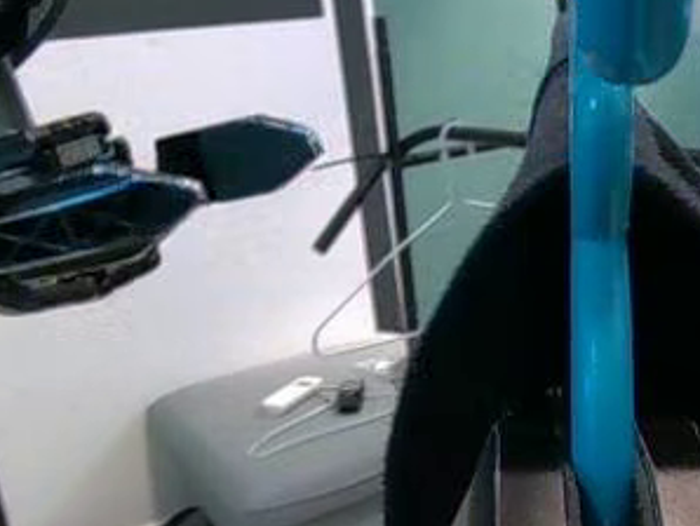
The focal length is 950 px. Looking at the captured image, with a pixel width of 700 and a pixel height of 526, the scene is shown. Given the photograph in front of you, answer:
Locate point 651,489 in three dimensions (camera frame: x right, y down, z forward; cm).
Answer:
(2.6, 1.9, 7.8)

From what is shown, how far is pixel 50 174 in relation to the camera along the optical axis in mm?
345

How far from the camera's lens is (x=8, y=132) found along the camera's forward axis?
1.162 feet

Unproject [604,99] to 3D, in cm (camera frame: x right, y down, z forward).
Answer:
(2.4, -1.6, 8.9)

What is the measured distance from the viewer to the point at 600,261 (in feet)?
0.302

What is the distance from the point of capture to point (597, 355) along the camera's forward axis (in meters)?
0.088

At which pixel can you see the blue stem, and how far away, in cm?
[604, 163], 9.1 cm

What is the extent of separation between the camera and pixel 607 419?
84 millimetres

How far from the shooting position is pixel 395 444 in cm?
12.3

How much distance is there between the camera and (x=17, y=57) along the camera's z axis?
1.203 feet

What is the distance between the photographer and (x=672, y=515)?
7.4cm
